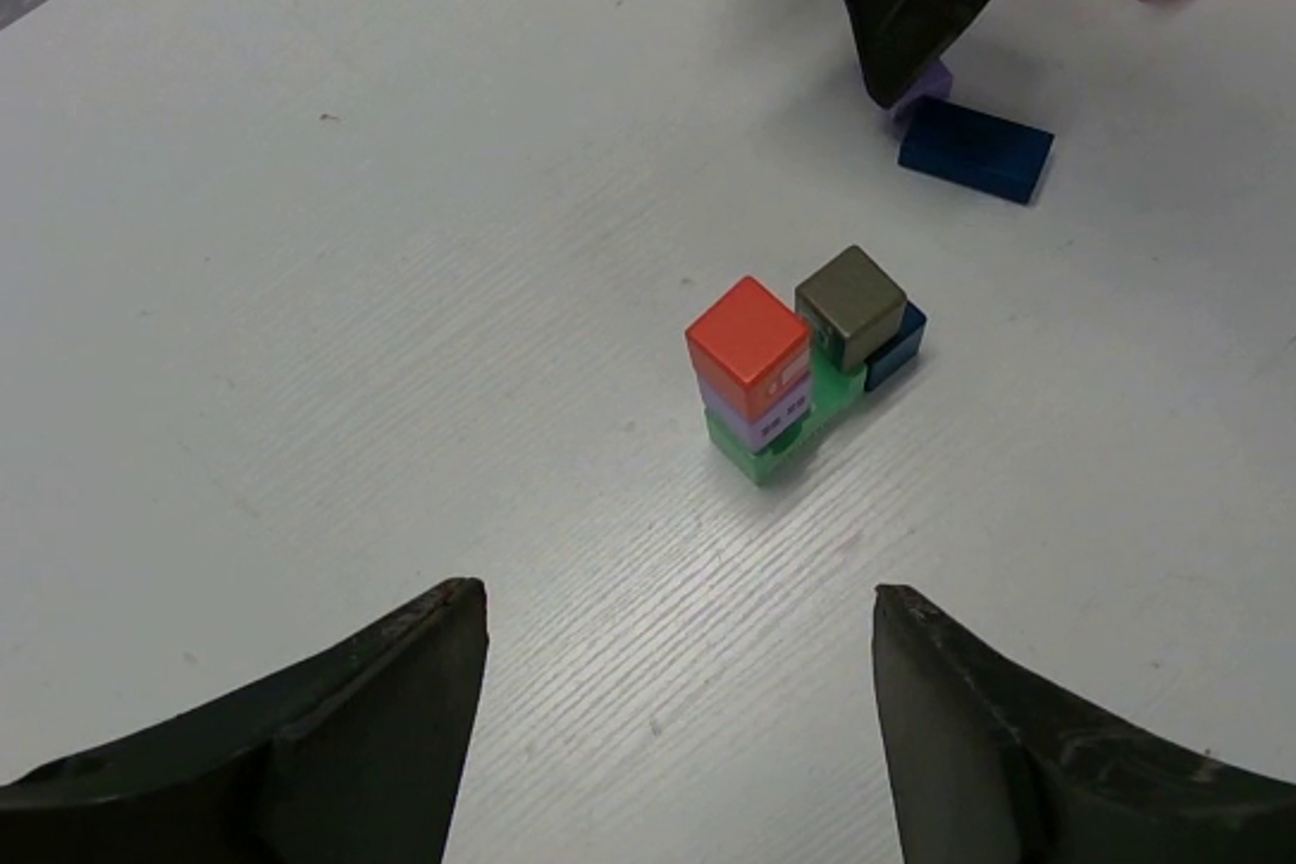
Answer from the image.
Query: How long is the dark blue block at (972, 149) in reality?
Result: 0.06 m
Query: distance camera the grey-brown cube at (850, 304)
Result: 0.33 m
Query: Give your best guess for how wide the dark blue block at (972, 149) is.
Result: 0.03 m
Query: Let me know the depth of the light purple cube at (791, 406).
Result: 0.33 m
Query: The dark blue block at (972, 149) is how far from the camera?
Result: 0.40 m
